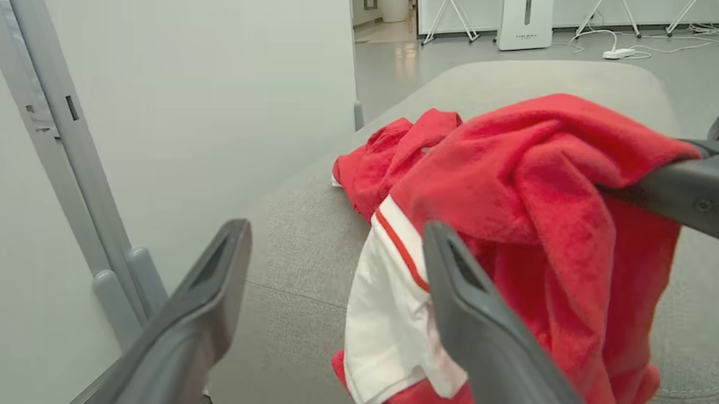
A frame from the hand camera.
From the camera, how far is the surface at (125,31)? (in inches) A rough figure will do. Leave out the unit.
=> 25
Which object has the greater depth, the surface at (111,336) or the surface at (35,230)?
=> surface at (111,336)
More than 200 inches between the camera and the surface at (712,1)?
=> no
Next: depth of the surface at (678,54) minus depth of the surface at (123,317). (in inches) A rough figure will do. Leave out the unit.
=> 79
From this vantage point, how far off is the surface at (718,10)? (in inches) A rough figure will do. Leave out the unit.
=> 117
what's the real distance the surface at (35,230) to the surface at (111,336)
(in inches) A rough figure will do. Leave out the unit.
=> 9
